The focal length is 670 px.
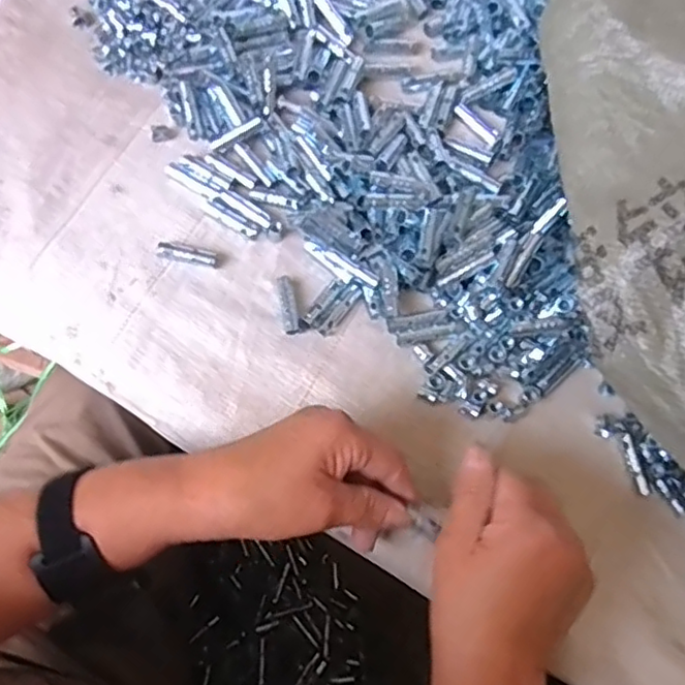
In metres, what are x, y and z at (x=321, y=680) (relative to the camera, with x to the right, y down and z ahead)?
(-0.022, 0.340, 0.645)

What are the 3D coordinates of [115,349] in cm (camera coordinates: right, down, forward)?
(-15.5, 0.6, 44.0)

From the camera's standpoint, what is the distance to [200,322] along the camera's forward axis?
453mm

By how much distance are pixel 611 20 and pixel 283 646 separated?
0.591 m

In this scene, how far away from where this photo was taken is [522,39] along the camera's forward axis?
0.532 metres

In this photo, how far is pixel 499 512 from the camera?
14.07 inches

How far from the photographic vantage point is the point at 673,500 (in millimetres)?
448

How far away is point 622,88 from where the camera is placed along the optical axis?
0.447 metres

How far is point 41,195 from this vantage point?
46.9 cm

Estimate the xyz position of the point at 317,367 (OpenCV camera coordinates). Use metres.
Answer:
(-0.019, 0.018, 0.456)

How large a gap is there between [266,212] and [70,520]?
0.254m

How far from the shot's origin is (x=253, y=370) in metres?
0.446

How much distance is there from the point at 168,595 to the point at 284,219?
43.1 cm

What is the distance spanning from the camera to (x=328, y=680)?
2.129ft

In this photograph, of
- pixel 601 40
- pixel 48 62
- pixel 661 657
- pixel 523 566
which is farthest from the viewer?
pixel 48 62

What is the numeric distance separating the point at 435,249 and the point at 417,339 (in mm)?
64

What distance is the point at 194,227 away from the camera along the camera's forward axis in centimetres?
47.9

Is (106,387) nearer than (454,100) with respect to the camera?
Yes

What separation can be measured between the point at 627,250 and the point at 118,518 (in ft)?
1.059

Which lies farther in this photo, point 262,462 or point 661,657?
point 661,657

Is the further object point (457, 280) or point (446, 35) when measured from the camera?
point (446, 35)

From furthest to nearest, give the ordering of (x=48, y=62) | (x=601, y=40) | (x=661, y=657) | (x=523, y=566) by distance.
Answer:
(x=48, y=62), (x=601, y=40), (x=661, y=657), (x=523, y=566)

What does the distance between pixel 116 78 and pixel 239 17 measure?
0.104 meters
